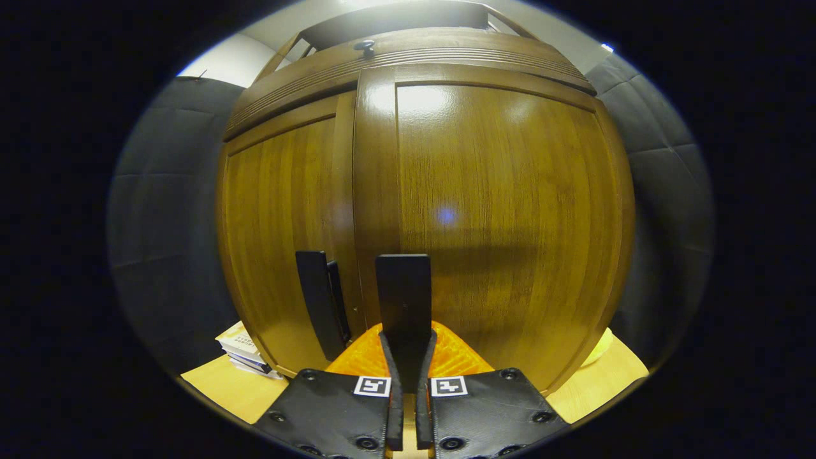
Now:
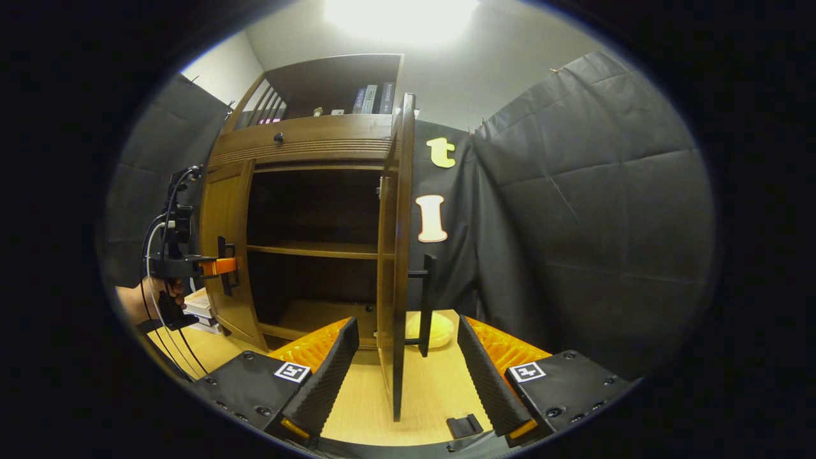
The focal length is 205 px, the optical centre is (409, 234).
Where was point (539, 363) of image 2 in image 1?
on the gripper
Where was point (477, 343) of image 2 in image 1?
on the gripper
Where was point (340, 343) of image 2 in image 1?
on the gripper
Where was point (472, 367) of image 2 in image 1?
on the gripper
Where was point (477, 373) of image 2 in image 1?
on the gripper
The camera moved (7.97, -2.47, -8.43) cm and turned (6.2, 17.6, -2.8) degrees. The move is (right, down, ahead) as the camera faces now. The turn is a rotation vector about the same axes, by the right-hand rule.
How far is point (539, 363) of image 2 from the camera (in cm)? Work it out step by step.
In image 1: it moves with the camera, so can't triangulate
Depth by eye ≈ 6.3 cm
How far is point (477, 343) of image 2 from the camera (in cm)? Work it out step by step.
In image 1: it moves with the camera, so can't triangulate
Depth by eye ≈ 10.2 cm
